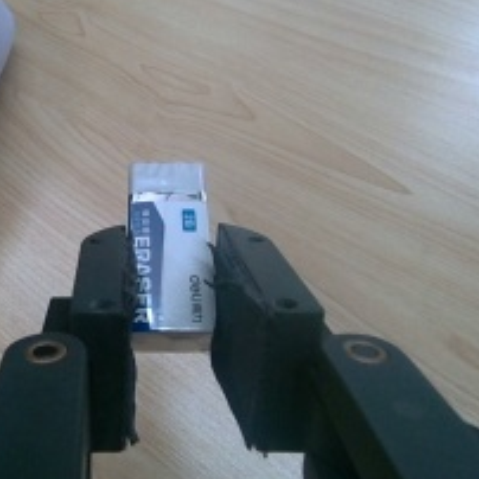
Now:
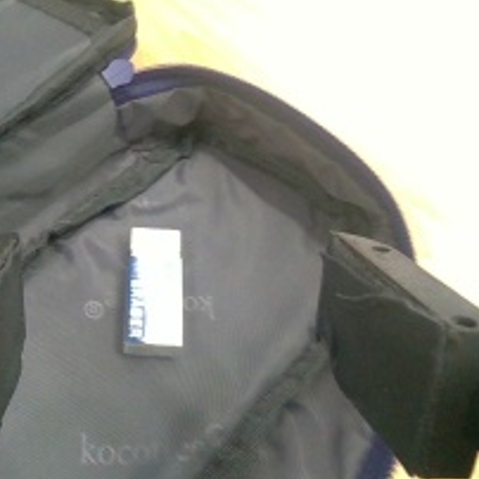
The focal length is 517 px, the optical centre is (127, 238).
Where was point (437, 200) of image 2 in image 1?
out of view
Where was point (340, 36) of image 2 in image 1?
out of view
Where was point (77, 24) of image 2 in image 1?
out of view
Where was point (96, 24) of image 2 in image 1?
out of view
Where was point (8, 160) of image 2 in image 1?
out of view
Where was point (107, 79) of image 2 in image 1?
out of view
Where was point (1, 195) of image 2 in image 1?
out of view
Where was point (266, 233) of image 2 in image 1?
out of view
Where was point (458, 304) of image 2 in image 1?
on the gripper
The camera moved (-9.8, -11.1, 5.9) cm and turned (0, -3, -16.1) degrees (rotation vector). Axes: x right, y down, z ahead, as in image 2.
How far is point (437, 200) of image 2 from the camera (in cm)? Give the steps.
Same point in image 1: out of view, so can't triangulate
Depth: about 21.9 cm
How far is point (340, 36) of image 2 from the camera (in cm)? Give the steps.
Same point in image 1: out of view, so can't triangulate
Depth: about 26.9 cm
